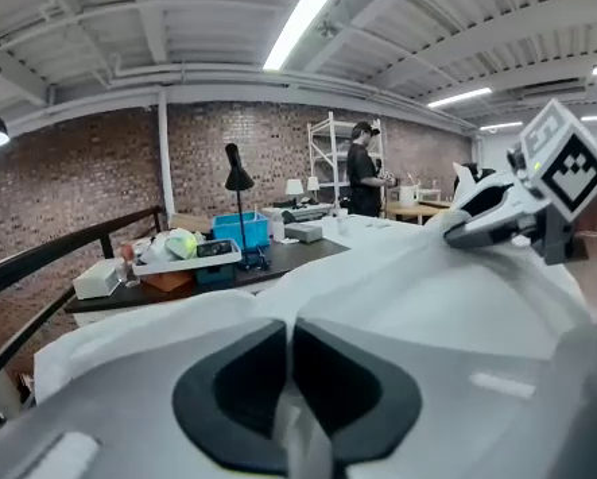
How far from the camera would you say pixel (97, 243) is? 203 centimeters
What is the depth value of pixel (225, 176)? 260 centimeters
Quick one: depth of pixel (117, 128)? 186 centimeters
